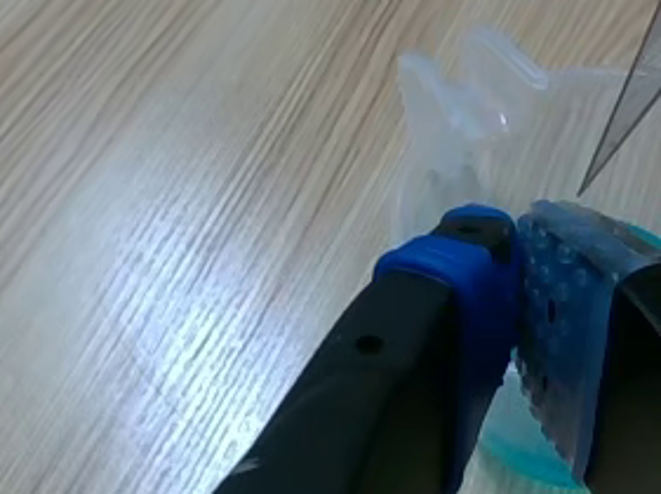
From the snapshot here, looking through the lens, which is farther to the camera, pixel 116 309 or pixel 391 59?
pixel 391 59

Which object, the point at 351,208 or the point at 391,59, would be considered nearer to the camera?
the point at 351,208

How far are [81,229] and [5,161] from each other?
0.156ft

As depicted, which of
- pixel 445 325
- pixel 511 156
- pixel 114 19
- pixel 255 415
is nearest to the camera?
pixel 445 325

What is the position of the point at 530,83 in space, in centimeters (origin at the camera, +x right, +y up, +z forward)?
(5.4, 4.4, 24.4)

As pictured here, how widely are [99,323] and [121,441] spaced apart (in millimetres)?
43

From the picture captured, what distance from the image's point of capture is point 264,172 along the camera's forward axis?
344 mm

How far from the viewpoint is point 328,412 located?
0.223 feet

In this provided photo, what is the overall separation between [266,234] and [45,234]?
79 millimetres

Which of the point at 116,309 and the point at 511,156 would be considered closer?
the point at 511,156

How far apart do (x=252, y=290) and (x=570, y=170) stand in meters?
0.116

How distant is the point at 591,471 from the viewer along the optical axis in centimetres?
8.5

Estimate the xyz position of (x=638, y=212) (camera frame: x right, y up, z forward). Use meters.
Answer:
(0.089, 0.010, 0.259)

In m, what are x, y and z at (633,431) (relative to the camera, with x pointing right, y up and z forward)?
(0.025, -0.015, 0.075)

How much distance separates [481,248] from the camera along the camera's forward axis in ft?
0.295

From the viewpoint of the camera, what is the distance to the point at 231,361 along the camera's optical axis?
30.3 centimetres

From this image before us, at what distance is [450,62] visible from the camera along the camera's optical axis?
364 mm

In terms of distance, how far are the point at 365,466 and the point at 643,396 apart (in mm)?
25

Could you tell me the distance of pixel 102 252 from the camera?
1.091ft

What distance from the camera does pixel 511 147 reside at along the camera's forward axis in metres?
0.253

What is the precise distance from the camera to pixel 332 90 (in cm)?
36.3

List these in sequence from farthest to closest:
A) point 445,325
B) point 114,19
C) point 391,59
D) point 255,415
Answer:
point 114,19 > point 391,59 > point 255,415 > point 445,325

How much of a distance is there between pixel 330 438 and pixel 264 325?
24.4 centimetres
